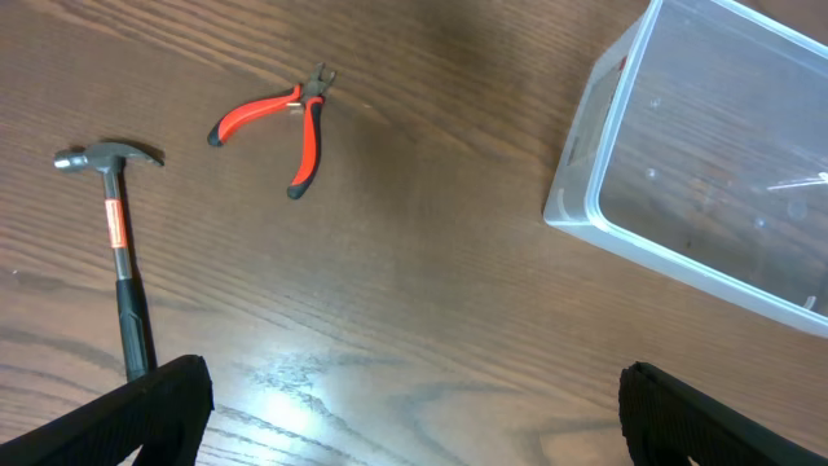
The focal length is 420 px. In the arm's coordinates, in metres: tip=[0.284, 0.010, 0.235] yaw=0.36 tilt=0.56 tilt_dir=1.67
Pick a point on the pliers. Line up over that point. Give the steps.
Pliers: at (305, 96)
Where the gripper would land: (365, 300)
Offset right in the image ≈ -0.051 m
Offset up in the image ≈ 0.163 m
Image right, in the arm's axes = (cos(yaw), sin(yaw)) = (cos(0.36), sin(0.36)) = (0.936, 0.352)
Image up, in the arm's axes = (-sin(yaw), cos(yaw)) = (-0.352, 0.936)
Move = offset right × image right + offset up × image up = -0.051 × (0.936, 0.352) + 0.163 × (-0.352, 0.936) = (-0.105, 0.135) m
New position = tip + move = (0.284, 0.010) + (-0.105, 0.135) = (0.179, 0.145) m
Distance to move = √((-0.105)² + 0.135²) = 0.171 m
Lined up before moving (within 0.02 m)? 0.171 ≥ 0.02, so no
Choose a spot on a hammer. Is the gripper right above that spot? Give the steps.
Hammer: at (105, 155)
Where the gripper would land: (365, 300)
Offset right in the image ≈ -0.194 m
Offset up in the image ≈ 0.107 m
Image right, in the arm's axes = (cos(yaw), sin(yaw)) = (cos(0.36), sin(0.36)) = (0.936, 0.352)
Image up, in the arm's axes = (-sin(yaw), cos(yaw)) = (-0.352, 0.936)
Move = offset right × image right + offset up × image up = -0.194 × (0.936, 0.352) + 0.107 × (-0.352, 0.936) = (-0.219, 0.032) m
New position = tip + move = (0.284, 0.010) + (-0.219, 0.032) = (0.065, 0.042) m
Distance to move = √((-0.219)² + 0.032²) = 0.221 m
Lined up (within 0.02 m)? 0.221 ≥ 0.02, so no
